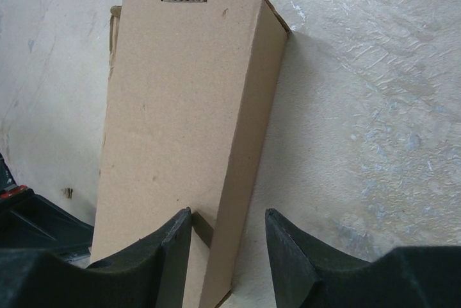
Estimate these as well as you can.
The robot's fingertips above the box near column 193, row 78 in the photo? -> No.
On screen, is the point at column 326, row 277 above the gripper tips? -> No.
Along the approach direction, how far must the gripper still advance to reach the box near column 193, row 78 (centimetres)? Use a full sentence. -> The remaining forward travel before the fingers are even with the box near column 193, row 78 is 4.9 centimetres.
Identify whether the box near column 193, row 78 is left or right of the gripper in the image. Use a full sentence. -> The side of the gripper that the box near column 193, row 78 is on is the left.
